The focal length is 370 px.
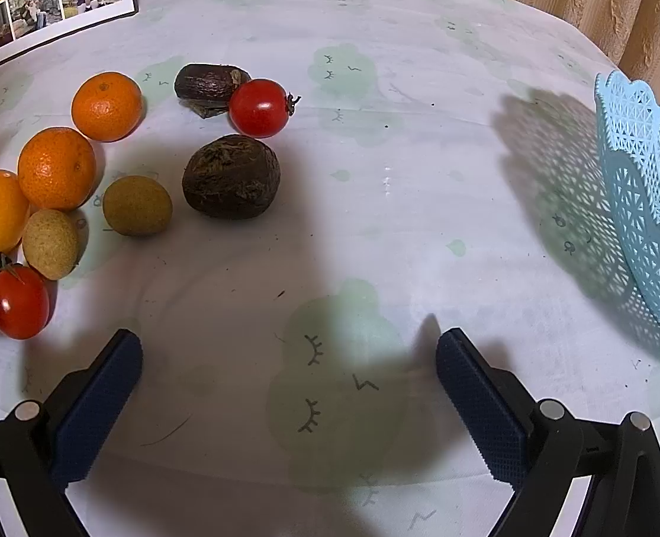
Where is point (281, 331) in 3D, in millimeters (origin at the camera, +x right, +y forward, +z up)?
(-16, 118, -21)

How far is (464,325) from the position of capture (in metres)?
0.123

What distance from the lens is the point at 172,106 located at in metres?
0.178

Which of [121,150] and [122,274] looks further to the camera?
[121,150]

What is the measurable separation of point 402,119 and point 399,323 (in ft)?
0.379

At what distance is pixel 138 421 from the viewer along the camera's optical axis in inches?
3.83

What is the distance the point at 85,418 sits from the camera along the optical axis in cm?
6.6

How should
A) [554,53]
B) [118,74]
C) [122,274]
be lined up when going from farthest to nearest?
[554,53] > [118,74] > [122,274]

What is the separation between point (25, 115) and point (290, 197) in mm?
213

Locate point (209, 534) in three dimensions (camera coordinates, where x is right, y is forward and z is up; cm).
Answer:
(-3.2, 8.2, -8.1)

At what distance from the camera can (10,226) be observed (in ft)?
0.357

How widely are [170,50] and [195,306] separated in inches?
8.35

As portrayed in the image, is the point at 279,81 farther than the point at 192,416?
Yes

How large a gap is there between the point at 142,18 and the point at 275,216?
0.952ft

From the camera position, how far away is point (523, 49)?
26.7 centimetres

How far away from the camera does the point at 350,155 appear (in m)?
0.163

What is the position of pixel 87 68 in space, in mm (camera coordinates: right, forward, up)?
(-185, 203, 153)

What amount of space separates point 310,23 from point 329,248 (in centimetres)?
21.7

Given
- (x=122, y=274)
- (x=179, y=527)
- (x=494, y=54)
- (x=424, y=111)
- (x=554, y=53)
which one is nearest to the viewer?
(x=179, y=527)

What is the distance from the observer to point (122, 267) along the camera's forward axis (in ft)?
0.407

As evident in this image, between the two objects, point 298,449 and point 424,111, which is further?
point 424,111

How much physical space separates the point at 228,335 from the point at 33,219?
0.092 meters

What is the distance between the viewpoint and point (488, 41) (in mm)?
262
